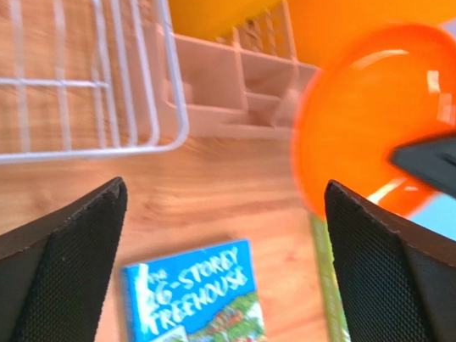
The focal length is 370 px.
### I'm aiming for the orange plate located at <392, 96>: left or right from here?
Right, that's it.

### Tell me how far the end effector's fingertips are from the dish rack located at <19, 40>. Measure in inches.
Distance is 10in.

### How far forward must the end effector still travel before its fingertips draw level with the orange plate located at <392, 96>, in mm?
About 109mm.

